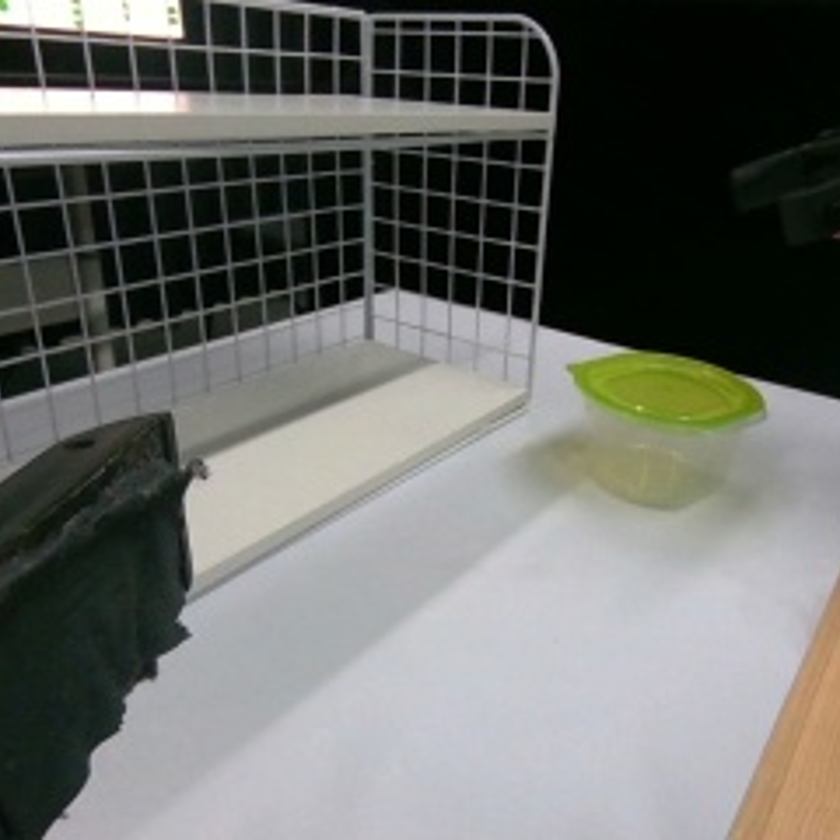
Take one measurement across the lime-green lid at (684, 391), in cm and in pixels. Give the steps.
True size ≈ 10.6 cm
Endpoints: (574, 375), (765, 404)
Size in the image = √((765 − 574)² + (404 − 375)²) = 193 px
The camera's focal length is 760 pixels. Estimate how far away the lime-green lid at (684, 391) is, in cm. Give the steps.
Distance from the camera = focal length × true size ÷ size in the image = 760 × 10.6 ÷ 193 = 41.7 cm
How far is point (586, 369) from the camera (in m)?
0.45
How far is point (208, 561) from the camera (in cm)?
33.8
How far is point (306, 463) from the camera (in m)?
0.42
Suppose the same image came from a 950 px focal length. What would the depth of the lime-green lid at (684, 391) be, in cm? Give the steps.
Distance from the camera = focal length × true size ÷ size in the image = 950 × 10.6 ÷ 193 = 52.2 cm
